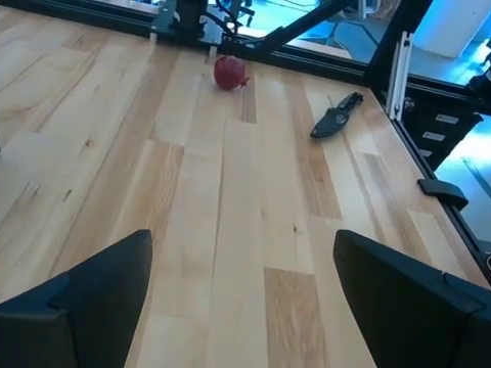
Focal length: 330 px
Need depth of the red fruit from the camera. (in centimetres)
Answer: 49.0 centimetres
Which vertical way does the arm shift, in its camera's picture, to aim straight at the red fruit?
Answer: up
